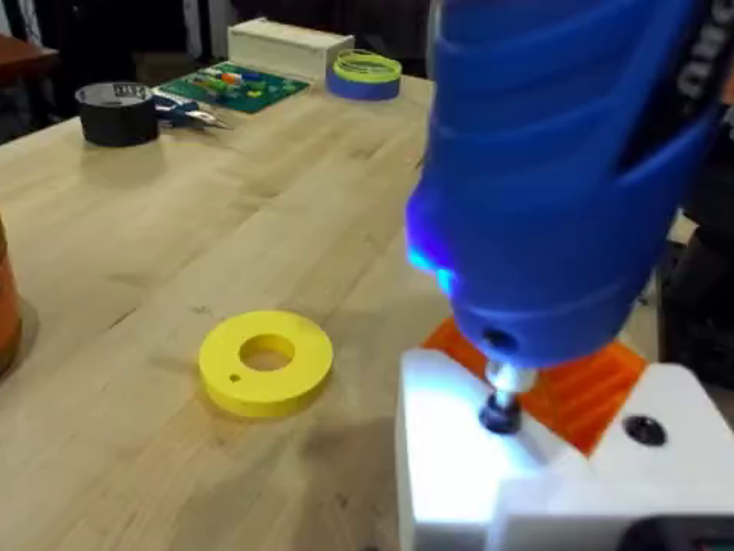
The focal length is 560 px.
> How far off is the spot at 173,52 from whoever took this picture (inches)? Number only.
95.6
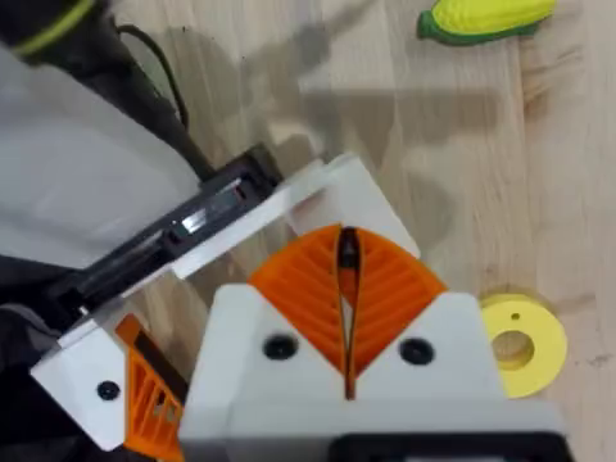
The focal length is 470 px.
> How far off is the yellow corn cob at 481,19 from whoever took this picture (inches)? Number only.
11.8
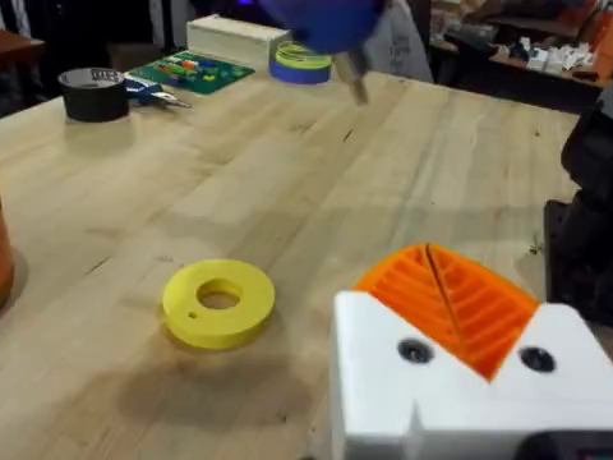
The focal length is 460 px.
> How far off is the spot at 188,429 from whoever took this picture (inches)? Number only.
11.6
